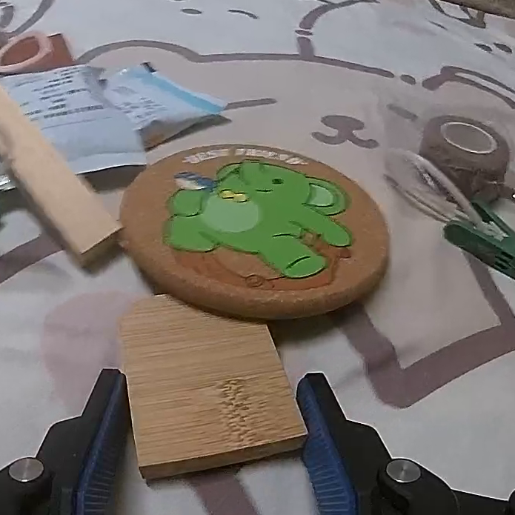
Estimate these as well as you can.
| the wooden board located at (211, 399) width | 4.0 cm. |
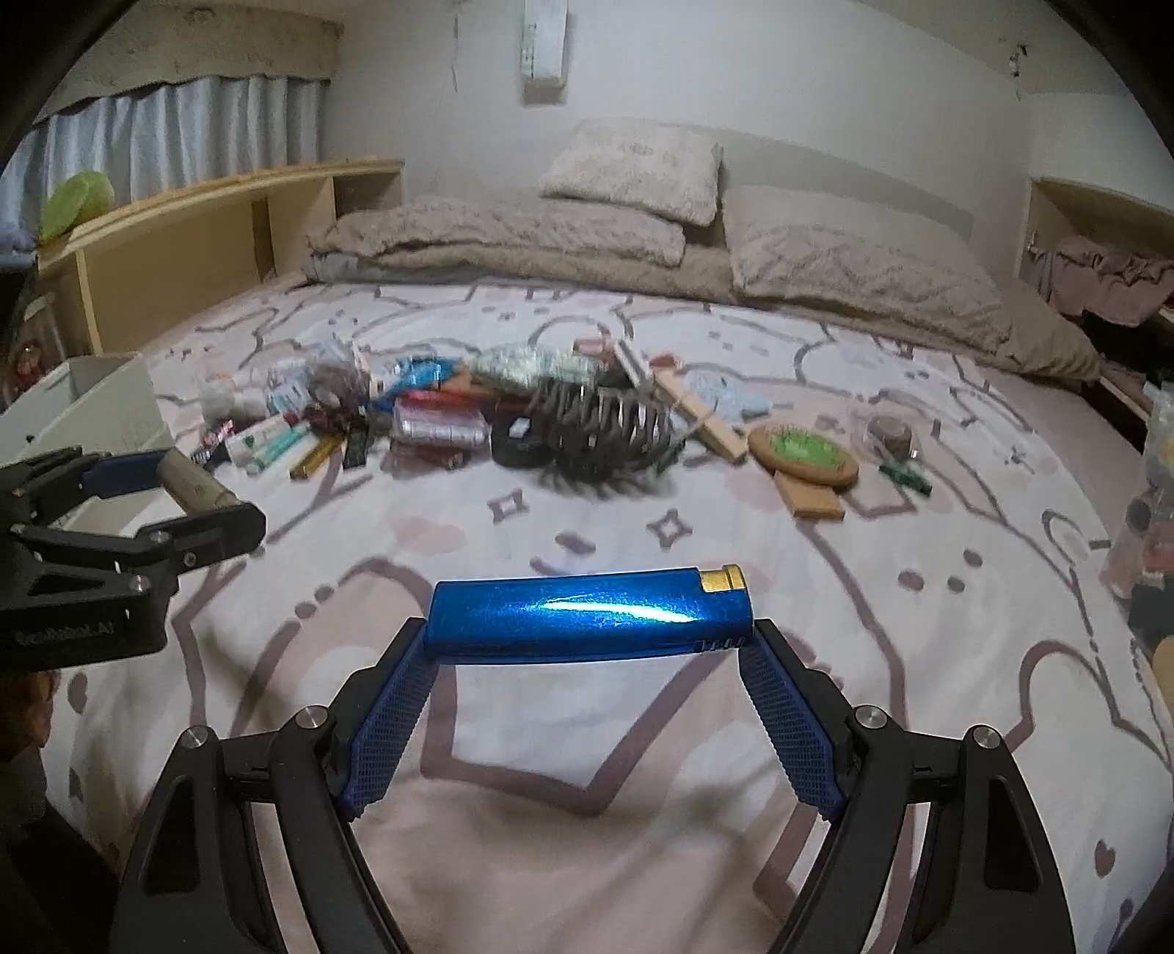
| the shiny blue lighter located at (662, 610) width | 2.1 cm. |
